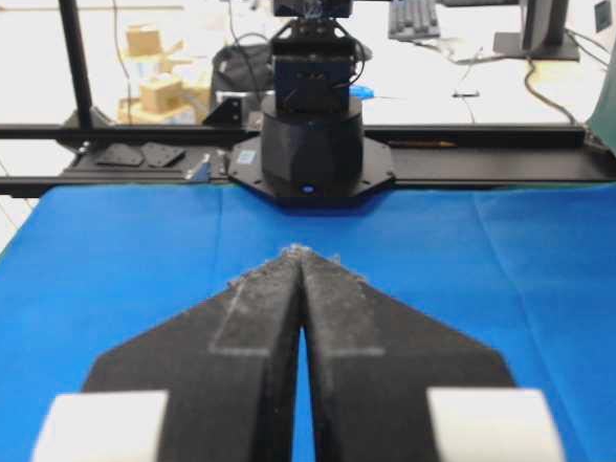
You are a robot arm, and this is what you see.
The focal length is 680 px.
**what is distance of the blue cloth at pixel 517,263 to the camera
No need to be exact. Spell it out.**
Twenty-six inches.

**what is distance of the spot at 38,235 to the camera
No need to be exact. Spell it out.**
Twenty-eight inches.

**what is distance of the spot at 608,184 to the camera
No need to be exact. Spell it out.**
Thirty-two inches.

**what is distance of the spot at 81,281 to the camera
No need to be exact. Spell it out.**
Twenty-five inches.

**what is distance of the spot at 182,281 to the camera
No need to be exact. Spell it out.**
Twenty-five inches.

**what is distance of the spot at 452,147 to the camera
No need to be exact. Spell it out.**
Thirty-six inches.

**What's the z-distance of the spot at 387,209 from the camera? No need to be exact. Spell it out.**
Thirty inches.

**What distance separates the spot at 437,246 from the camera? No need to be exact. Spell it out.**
Twenty-seven inches.

